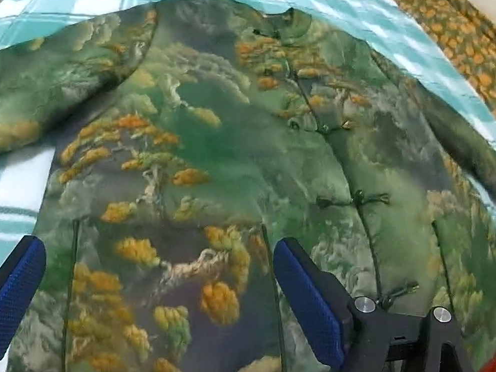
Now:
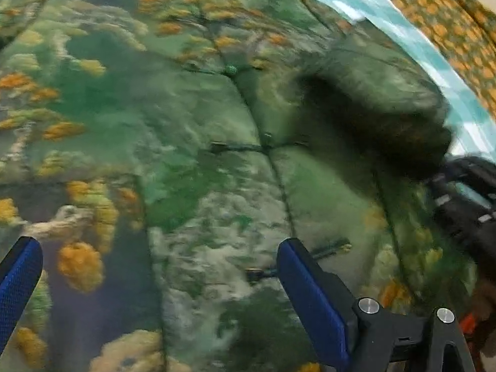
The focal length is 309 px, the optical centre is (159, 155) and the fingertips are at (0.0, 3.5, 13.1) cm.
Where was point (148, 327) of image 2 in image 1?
[273, 354]
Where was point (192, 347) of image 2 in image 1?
[303, 369]
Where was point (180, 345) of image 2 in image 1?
[295, 368]
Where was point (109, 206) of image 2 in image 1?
[243, 251]
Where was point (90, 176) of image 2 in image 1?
[224, 223]
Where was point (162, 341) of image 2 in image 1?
[282, 365]
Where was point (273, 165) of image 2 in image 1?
[363, 218]
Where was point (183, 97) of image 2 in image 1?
[292, 154]
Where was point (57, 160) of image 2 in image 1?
[190, 205]
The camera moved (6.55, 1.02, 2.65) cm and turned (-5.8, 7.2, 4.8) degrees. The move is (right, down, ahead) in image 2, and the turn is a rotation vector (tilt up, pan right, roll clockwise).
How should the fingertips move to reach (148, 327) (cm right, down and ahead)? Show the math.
In image 1: (273, 354)
Lens distortion: too large to triangulate
Depth by eye ~ 14.8 cm
Right of the camera ~ -0.6 cm
Down from the camera ~ 9.2 cm
From the fingertips = (right, down, depth) - fingertips = (-0.6, 9.2, 14.8) - (0.0, 3.5, 13.1) = (-0.6, 5.7, 1.7) cm
Between the fingers? no
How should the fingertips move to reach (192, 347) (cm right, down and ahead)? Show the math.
In image 1: (303, 369)
Lens distortion: too large to triangulate
Depth by eye ~ 14.4 cm
Right of the camera ~ 1.8 cm
Down from the camera ~ 10.4 cm
From the fingertips = (right, down, depth) - fingertips = (1.8, 10.4, 14.4) - (0.0, 3.5, 13.1) = (1.8, 6.9, 1.3) cm
Between the fingers? no
